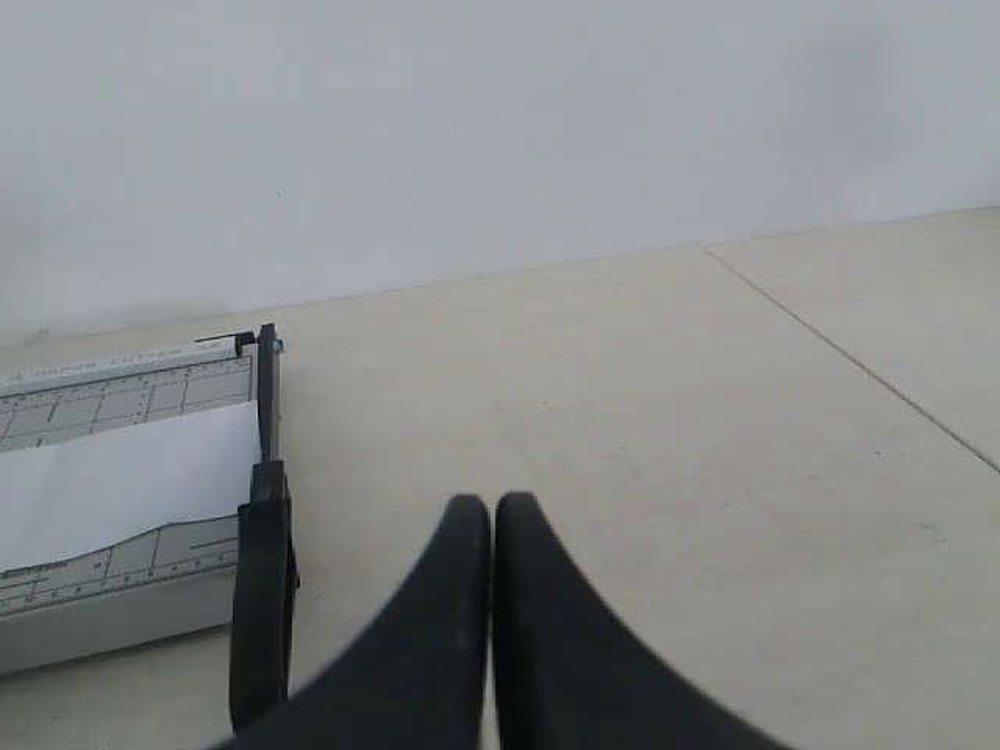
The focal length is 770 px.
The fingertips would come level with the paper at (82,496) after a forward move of 25.9 centimeters.
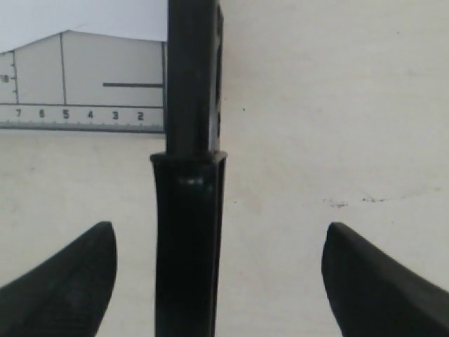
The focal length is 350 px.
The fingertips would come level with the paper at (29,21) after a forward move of 4.3 centimeters.
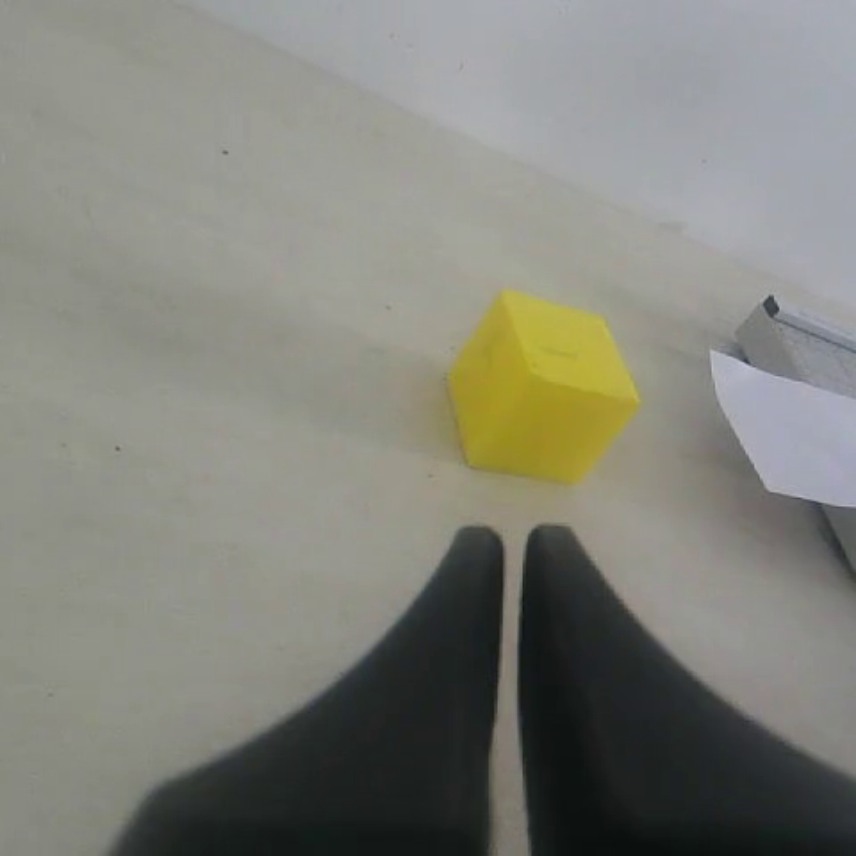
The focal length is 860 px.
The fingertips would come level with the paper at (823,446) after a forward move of 35.3 centimeters.
